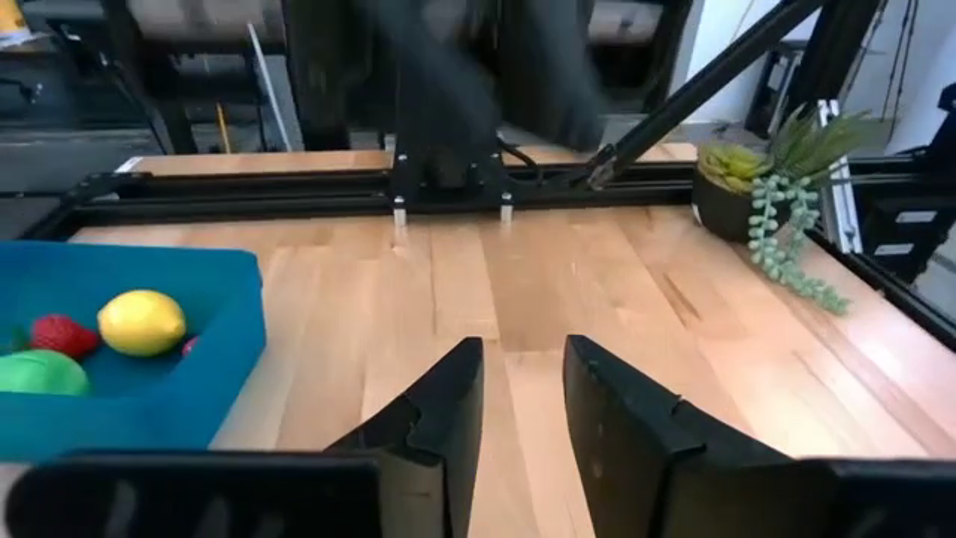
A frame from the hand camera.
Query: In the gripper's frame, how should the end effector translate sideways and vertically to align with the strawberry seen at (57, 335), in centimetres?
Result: 27.9 left, then 8.4 down
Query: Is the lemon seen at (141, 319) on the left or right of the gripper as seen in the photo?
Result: left
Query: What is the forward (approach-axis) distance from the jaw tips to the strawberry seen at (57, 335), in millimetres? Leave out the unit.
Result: 172
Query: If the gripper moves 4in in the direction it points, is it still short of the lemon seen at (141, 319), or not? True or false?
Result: true
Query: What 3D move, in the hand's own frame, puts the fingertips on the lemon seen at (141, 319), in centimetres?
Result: 22.3 left, then 7.3 down, then 17.3 forward
